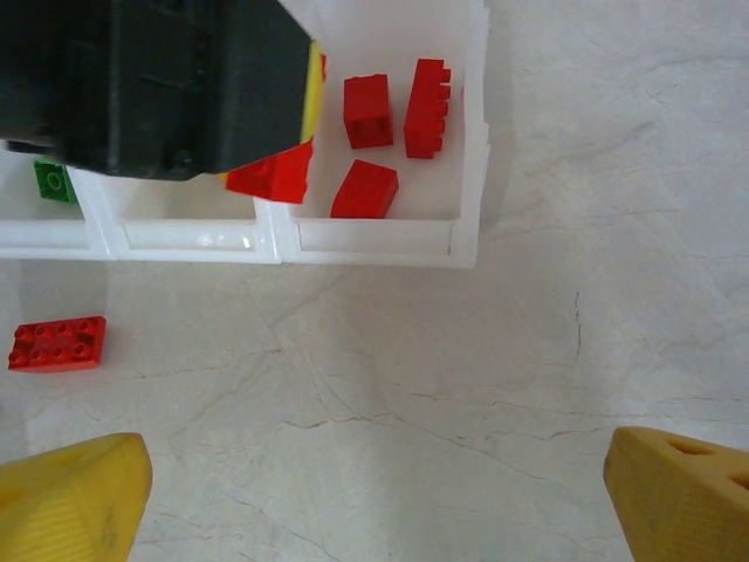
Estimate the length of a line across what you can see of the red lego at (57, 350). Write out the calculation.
Physical size ≈ 3.4 cm
Edge pixels: (54, 322), (60, 372)
Size in pixels = √((60 - 54)² + (372 - 322)²) = 50 px
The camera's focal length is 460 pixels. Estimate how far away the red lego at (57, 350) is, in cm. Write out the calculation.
Distance from the camera = focal length · physical size / size in pixels = 460 · 3.4 / 50 = 31.3 cm
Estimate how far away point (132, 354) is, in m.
0.316
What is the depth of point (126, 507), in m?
0.086
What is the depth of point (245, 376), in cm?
29.6
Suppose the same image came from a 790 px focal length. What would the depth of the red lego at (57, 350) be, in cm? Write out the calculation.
Distance from the camera = focal length · physical size / size in pixels = 790 · 3.4 / 50 = 53.7 cm
